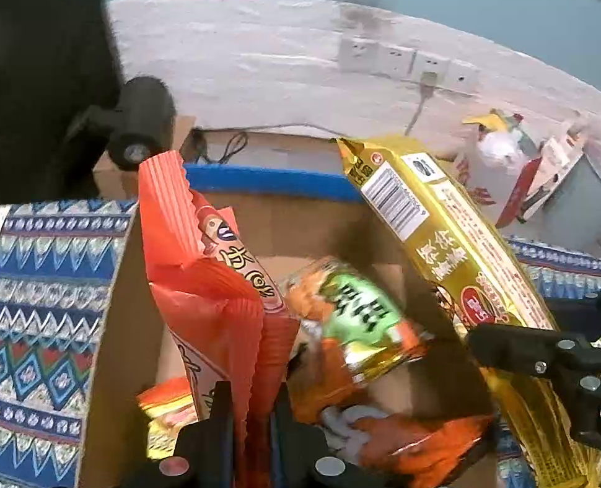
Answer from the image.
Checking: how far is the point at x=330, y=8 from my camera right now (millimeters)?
approx. 690 millimeters
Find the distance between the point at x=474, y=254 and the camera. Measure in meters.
approx. 0.151 meters
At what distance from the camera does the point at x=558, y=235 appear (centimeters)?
approx. 94.0 centimeters
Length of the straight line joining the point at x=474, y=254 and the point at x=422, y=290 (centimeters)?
approx. 16.8 centimeters
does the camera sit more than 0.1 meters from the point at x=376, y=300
yes
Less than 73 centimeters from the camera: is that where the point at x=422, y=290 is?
yes
